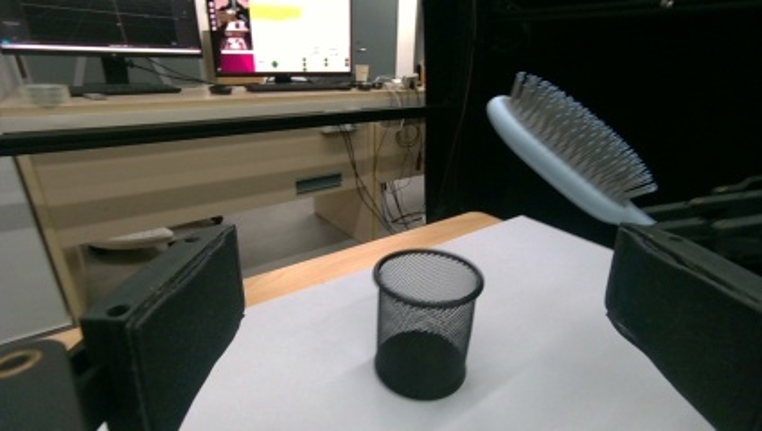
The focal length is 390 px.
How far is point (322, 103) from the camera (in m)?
1.444
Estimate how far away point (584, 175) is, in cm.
23.8
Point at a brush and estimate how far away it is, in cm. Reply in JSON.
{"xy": [565, 142], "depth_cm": 24.0}
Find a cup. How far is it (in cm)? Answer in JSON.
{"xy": [430, 282], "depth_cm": 35.4}
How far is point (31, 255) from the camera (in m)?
1.108
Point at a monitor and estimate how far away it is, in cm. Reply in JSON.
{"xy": [279, 40], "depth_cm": 164.5}
